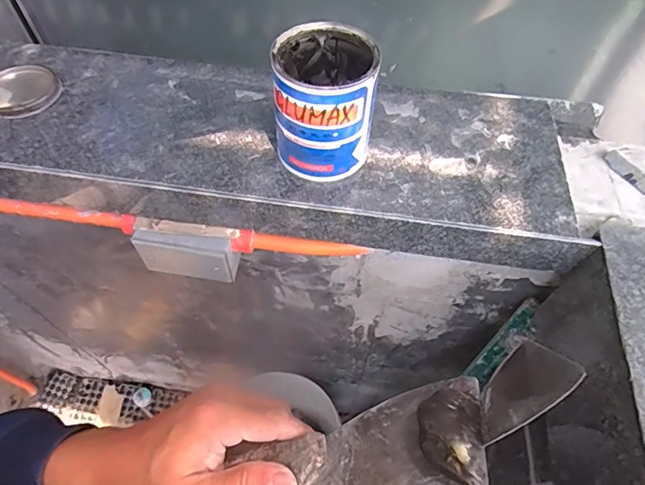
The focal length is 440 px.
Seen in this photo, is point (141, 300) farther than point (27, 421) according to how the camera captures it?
Yes

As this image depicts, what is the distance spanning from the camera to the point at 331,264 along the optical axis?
606mm

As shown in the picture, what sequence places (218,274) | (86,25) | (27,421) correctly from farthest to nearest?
(86,25) > (218,274) > (27,421)

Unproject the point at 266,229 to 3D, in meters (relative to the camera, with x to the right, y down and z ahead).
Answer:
(-0.066, -0.015, 0.518)

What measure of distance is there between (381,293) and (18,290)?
2.455ft

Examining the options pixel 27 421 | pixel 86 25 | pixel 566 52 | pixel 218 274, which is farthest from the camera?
pixel 86 25

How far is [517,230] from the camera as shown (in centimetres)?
44.9

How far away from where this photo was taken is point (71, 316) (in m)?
1.003

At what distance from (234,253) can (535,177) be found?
1.182 ft

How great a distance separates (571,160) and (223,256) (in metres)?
0.434

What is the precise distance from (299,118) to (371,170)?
11.5 centimetres

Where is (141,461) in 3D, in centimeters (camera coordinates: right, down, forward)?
(-10.2, 12.4, 24.6)

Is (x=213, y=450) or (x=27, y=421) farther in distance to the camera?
(x=27, y=421)

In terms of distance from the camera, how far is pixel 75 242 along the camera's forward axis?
2.141ft

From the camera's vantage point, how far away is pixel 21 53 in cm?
59.3

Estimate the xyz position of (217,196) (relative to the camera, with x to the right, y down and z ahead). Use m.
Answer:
(-0.113, -0.049, 0.473)

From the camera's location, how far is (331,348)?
906 mm

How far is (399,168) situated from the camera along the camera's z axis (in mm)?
494

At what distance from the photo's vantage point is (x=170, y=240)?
1.711 ft

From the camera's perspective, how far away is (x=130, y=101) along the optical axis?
21.63 inches

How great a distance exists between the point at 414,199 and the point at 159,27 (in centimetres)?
61.9

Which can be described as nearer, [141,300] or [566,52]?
[566,52]

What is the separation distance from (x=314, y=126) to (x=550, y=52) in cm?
50.3
